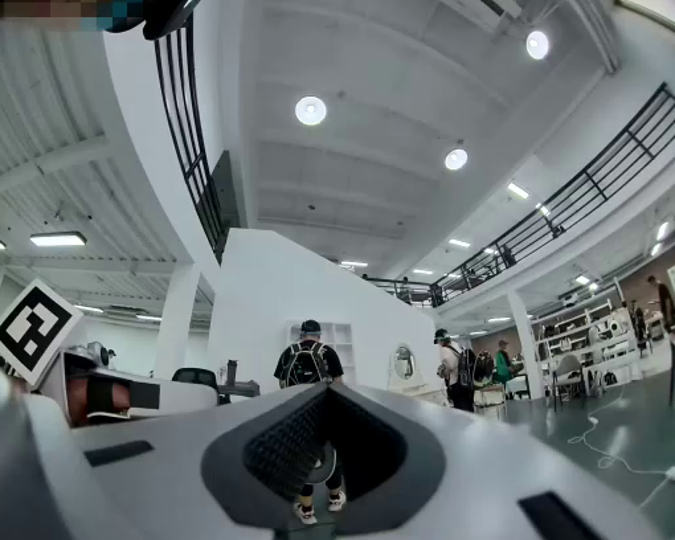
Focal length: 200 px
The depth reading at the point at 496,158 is 4.16 meters.
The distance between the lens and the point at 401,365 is 3.13 meters.
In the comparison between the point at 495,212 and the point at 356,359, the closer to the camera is the point at 356,359.
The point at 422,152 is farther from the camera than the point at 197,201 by 2.46 meters.
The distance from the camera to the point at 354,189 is 6.27 meters.
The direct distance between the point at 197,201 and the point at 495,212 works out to 8.51 meters.
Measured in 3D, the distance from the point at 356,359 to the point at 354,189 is 5.20 meters.
